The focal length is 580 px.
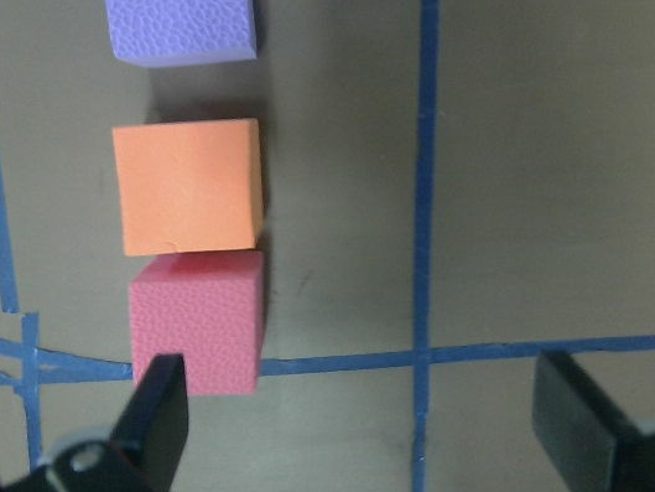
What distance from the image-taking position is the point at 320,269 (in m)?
0.340

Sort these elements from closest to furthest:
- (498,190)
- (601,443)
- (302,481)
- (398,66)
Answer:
(601,443) → (398,66) → (498,190) → (302,481)

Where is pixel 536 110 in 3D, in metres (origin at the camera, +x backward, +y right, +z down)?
(-0.323, 0.117, -0.076)

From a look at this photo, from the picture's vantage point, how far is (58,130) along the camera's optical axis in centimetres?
30.9

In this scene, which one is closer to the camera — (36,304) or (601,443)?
(601,443)

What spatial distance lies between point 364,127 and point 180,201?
0.114 metres

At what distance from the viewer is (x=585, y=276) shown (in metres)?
0.352

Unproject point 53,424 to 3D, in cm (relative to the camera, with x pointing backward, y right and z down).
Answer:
(-35.4, -16.7, 10.9)

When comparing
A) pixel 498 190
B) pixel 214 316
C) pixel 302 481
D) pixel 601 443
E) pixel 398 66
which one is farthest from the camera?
pixel 302 481

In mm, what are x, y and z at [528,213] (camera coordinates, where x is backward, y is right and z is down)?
(-339, 117, -19)

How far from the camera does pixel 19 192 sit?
31.7 centimetres

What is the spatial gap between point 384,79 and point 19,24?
0.194 meters

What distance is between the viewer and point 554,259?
1.140 ft

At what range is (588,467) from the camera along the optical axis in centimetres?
11.7

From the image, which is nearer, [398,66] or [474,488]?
[398,66]

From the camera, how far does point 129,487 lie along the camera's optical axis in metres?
0.091

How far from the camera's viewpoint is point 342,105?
0.316 meters

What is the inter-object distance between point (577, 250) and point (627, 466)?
26.4 centimetres

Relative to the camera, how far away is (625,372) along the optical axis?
370mm

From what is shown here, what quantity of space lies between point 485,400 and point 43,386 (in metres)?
0.271

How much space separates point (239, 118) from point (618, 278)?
24.4 centimetres

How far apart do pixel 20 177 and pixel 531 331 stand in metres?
0.311
